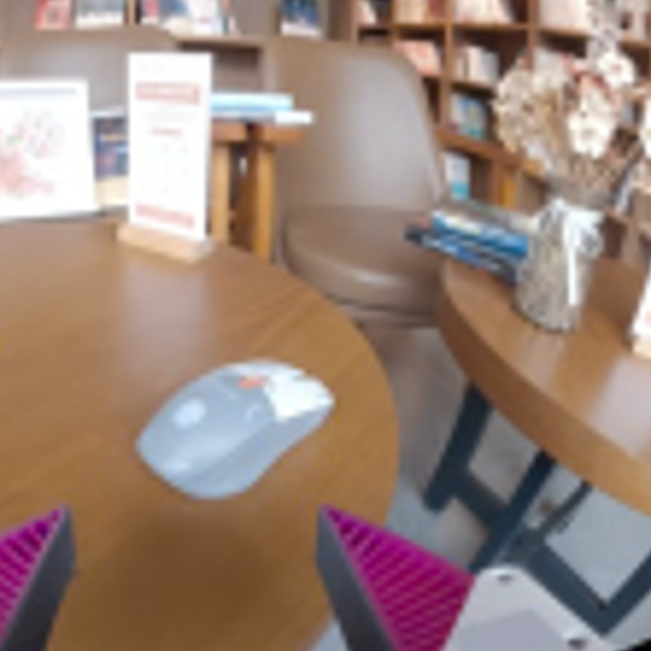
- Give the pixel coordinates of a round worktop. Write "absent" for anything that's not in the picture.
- x=43, y=489
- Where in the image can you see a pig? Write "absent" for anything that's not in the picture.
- absent
